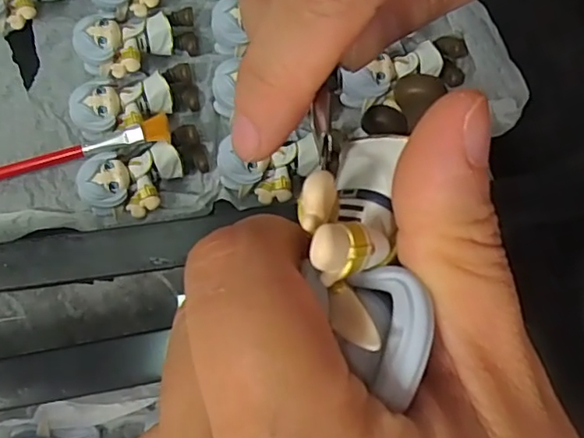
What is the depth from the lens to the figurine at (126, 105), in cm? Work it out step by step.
Opposite edges: (69, 115), (195, 83)
True size parallel to the image plane ≈ 6.7 cm
Size in pixels = √((195 − 69)² + (115 − 83)²) = 130 px
Focal length ≈ 560 px
Distance from the camera = focal length × true size ÷ size in pixels = 560 × 6.7 ÷ 130 = 28.9 cm
